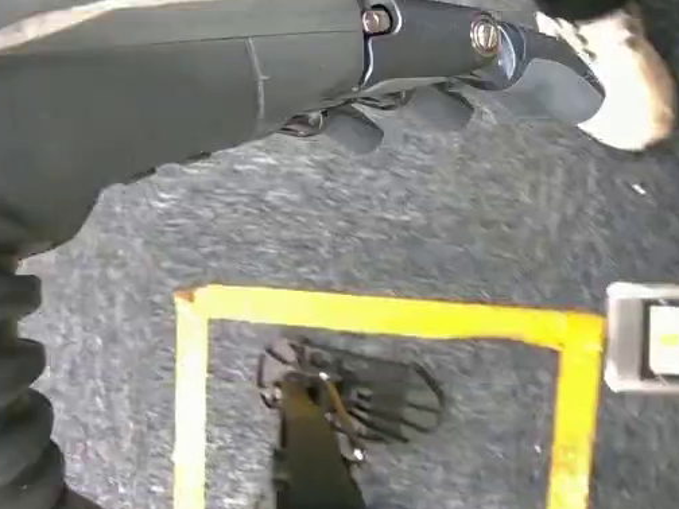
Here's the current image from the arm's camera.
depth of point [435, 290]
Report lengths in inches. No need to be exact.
Roughly 28 inches from the viewpoint.
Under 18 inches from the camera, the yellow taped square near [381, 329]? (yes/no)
No
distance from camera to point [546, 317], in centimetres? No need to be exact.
Roughly 66 centimetres.
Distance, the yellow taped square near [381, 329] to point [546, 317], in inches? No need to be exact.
About 8 inches, straight-line.
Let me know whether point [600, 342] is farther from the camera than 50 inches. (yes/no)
No
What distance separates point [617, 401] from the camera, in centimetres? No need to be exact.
Estimated at 64 centimetres.
